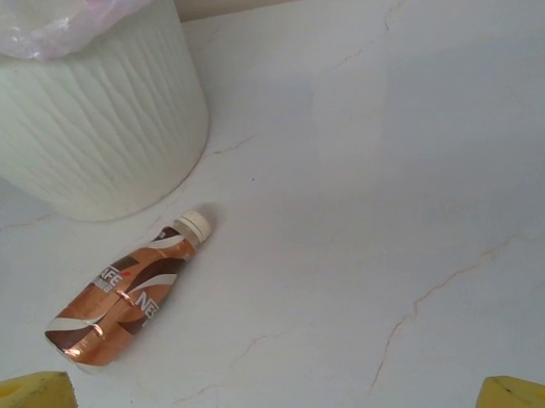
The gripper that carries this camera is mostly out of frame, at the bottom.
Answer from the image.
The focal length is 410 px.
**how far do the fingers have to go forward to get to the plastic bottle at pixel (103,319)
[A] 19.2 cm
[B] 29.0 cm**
[A] 19.2 cm

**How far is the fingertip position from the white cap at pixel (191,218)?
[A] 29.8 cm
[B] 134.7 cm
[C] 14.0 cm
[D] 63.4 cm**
[A] 29.8 cm

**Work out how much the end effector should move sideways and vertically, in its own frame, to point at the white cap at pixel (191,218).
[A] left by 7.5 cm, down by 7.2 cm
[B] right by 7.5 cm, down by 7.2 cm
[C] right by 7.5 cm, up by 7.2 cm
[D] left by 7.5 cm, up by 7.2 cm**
[A] left by 7.5 cm, down by 7.2 cm

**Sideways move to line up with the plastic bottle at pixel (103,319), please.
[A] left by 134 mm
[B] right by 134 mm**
[A] left by 134 mm

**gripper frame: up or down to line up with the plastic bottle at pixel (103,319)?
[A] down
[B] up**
[A] down

